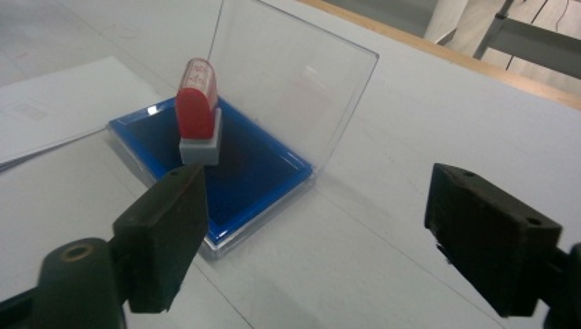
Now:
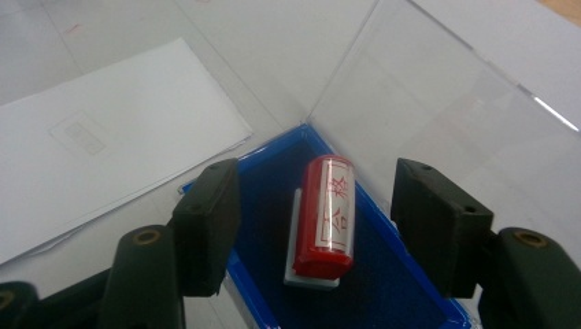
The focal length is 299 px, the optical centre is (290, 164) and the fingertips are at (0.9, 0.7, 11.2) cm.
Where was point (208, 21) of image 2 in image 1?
[134, 47]
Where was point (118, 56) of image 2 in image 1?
[60, 68]
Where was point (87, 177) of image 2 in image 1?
[32, 131]
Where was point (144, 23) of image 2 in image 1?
[82, 50]
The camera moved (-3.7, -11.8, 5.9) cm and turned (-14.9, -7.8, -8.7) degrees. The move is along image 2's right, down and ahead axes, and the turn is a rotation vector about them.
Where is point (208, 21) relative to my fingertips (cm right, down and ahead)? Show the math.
Match in image 1: (134, 47)
Lens distortion: small
With the camera's turn undone = (134, 47) rotated by (14.9, 7.8, 8.7) degrees = (190, -67)
Disparity in y = -67 - 21 = -88 px
Pixels from centre = -67 - 164 = -231 px
Depth = (focal length * move down - pixels from centre * move ahead) / disparity = (299 * (-11.8) - (-231) * 5.9) / (-88) = (-3528.2 - (-1362.9)) / (-88) = -2165.3 / (-88) = 24.6 cm
Right of the camera = (x - centre x) * depth / focal length = (208 - 290) * 24.6 / 299 = -6.7 cm
Down from the camera = (y - centre y) * depth / focal length = (21 - 164) * 24.6 / 299 = -11.8 cm
From the fingertips = (right, down, depth) - fingertips = (-6.7, -11.8, 24.6) - (0.9, 0.7, 11.2) = (-7.6, -12.5, 13.4) cm
Between the fingers? no
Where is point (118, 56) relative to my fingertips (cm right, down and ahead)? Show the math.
Match in image 1: (60, 68)
Lens distortion: small
With the camera's turn undone = (60, 68) rotated by (14.9, 7.8, 8.7) degrees = (116, -48)
Disparity in y = -48 - 56 = -104 px
Pixels from centre = -48 - 164 = -212 px
Depth = (focal length * move down - pixels from centre * move ahead) / disparity = (299 * (-11.8) - (-212) * 5.9) / (-104) = (-3528.2 - (-1250.8)) / (-104) = -2277.4 / (-104) = 21.9 cm
Right of the camera = (x - centre x) * depth / focal length = (118 - 290) * 21.9 / 299 = -12.6 cm
Down from the camera = (y - centre y) * depth / focal length = (56 - 164) * 21.9 / 299 = -7.9 cm
From the fingertips = (right, down, depth) - fingertips = (-12.6, -7.9, 21.9) - (0.9, 0.7, 11.2) = (-13.5, -8.6, 10.7) cm
Between the fingers? no
